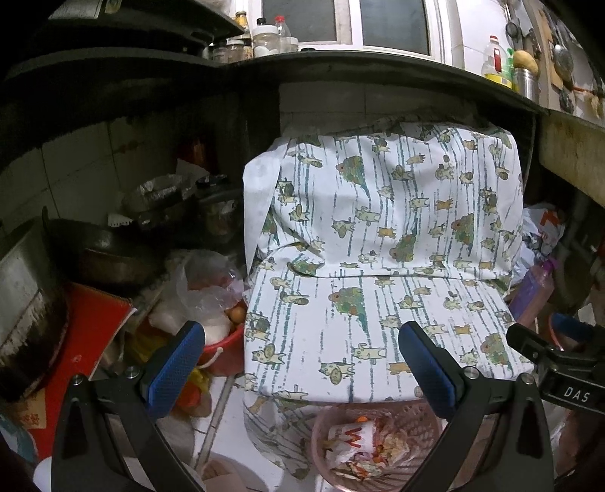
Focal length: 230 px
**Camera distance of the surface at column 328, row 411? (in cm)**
35.0 cm.

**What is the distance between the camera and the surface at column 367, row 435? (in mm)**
343 mm.

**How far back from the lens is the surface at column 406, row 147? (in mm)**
441 mm.

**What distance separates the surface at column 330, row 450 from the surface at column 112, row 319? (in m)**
0.437 m.

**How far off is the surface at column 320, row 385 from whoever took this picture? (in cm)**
29.0 cm.

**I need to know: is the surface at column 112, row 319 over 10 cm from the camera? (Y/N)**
Y.

